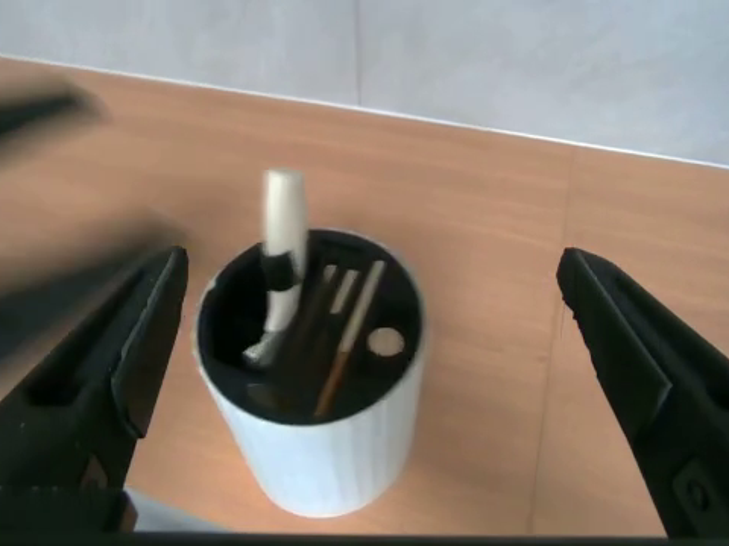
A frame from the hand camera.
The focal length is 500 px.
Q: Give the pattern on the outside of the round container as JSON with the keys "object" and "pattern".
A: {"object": "round container", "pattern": "vertical ridges"}
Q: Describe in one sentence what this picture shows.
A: Between black gripper fingers, a white round container with a dark interior stands on a wood-look surface, with a pale upright object and some thin sticks inside it.
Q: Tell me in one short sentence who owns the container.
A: I can't tell from the photo who owns it.
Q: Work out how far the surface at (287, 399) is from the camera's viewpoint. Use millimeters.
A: 297 mm
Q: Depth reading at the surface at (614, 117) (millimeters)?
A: 654 mm
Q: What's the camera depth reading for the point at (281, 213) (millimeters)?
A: 263 mm
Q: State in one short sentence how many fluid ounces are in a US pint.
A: A US pint contains 16 US fluid ounces.
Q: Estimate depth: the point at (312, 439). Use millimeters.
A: 299 mm
